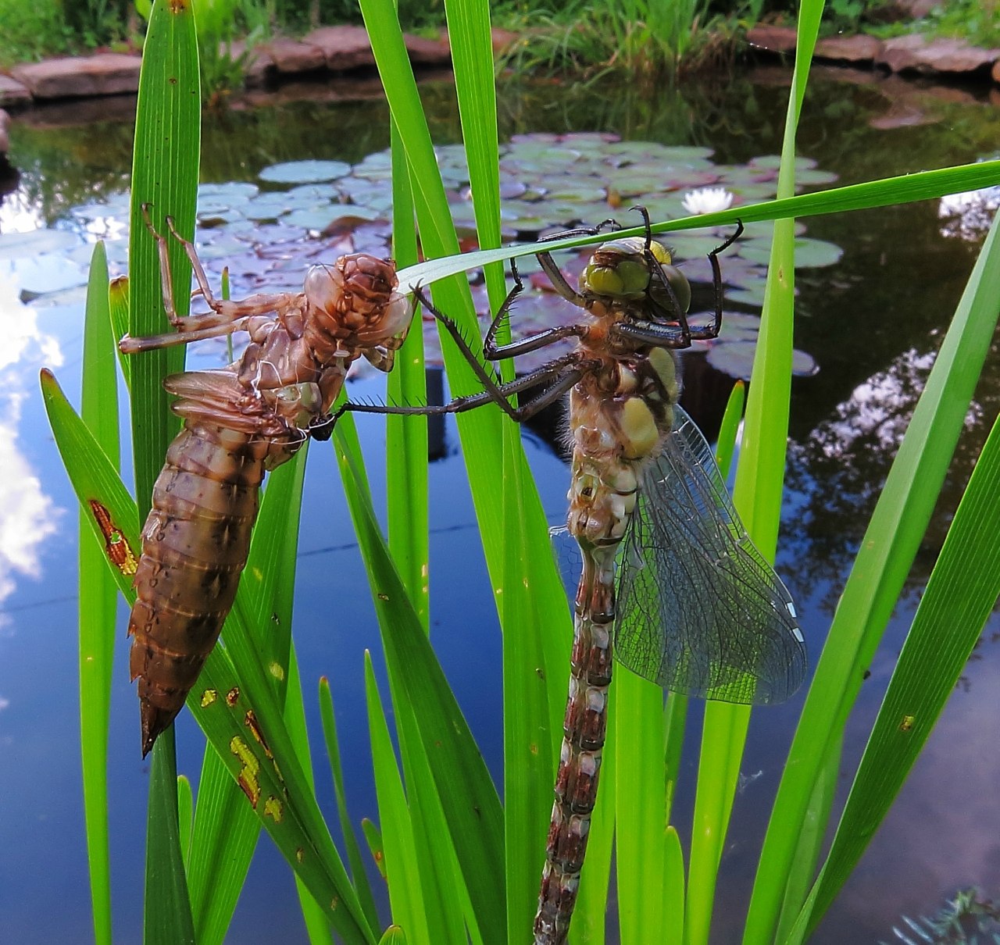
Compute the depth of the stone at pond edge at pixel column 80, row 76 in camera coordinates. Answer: That's 3.45 metres.
